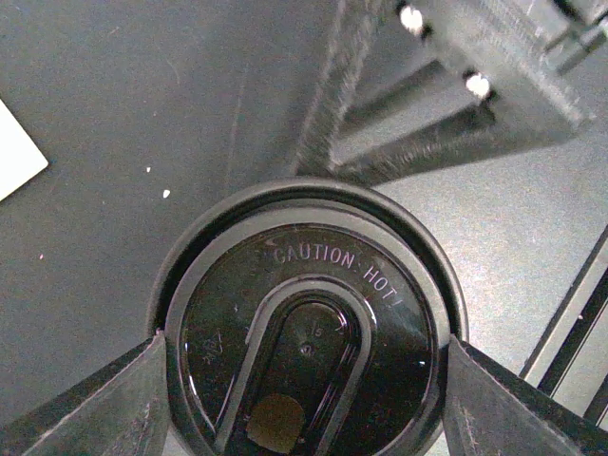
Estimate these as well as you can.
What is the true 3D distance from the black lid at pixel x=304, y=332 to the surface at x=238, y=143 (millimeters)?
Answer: 148 millimeters
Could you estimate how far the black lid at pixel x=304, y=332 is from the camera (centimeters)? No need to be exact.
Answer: 9 centimeters
